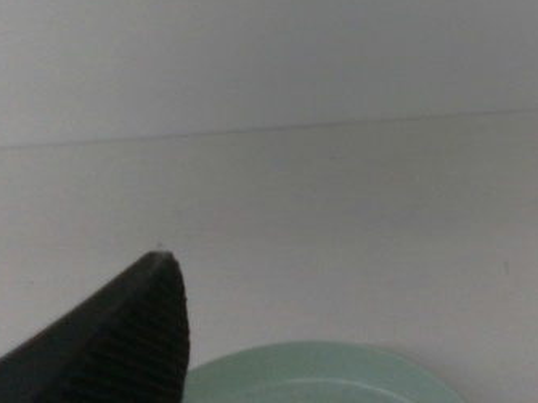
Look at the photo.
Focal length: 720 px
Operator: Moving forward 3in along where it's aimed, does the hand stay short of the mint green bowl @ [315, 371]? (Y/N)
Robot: Y.
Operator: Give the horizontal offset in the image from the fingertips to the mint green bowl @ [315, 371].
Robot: Left: 3.1cm.
